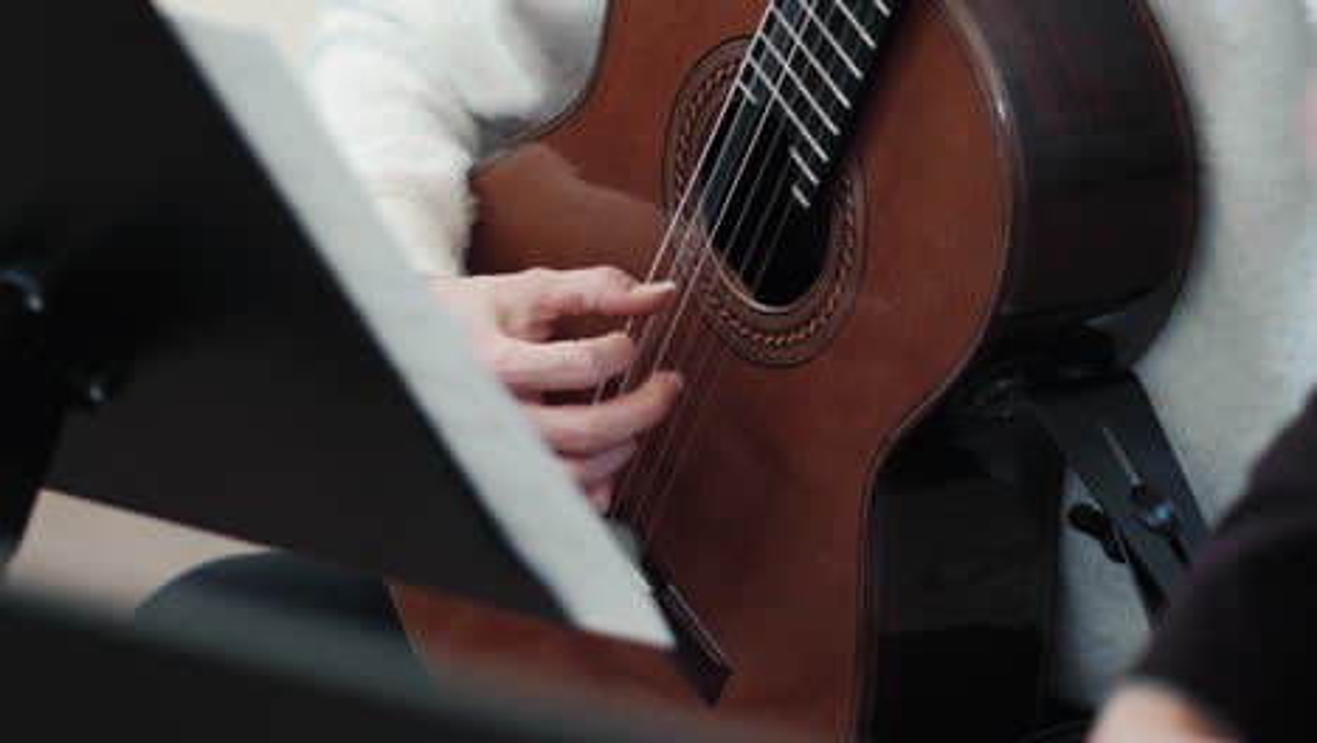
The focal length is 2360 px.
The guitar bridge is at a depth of 108.6 cm.
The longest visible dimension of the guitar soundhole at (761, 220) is 14.1 cm.
